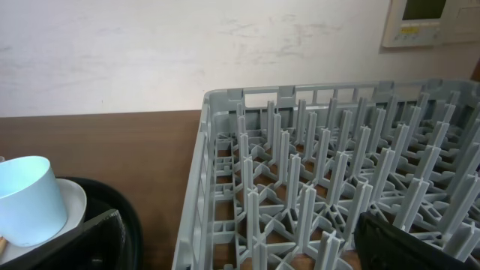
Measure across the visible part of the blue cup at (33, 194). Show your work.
Real size: about 10.1 cm
Edge pixels: (33, 156), (33, 244)
Apparent size = 244 - 156 = 88 px
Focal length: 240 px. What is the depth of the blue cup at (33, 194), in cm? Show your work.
Depth = focal length * real size / apparent size = 240 * 10.1 / 88 = 27.5 cm
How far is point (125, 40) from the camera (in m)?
0.55
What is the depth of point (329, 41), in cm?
55.4
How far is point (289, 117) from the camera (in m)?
0.47
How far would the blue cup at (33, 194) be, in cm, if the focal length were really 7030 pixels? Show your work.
Depth = focal length * real size / apparent size = 7030 * 10.1 / 88 = 806.9 cm
